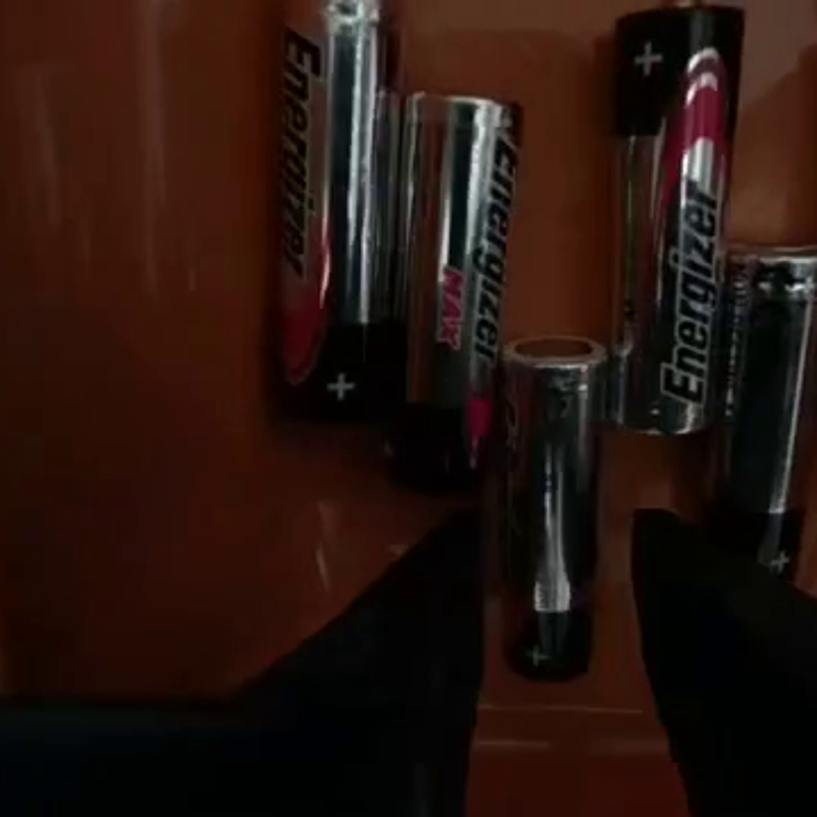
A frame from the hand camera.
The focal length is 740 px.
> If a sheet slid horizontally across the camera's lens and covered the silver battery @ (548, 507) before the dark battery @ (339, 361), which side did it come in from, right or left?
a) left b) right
b
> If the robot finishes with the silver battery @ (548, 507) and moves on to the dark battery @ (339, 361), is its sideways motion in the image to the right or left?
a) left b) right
a
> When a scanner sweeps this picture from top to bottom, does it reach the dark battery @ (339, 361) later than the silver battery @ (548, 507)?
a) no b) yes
a
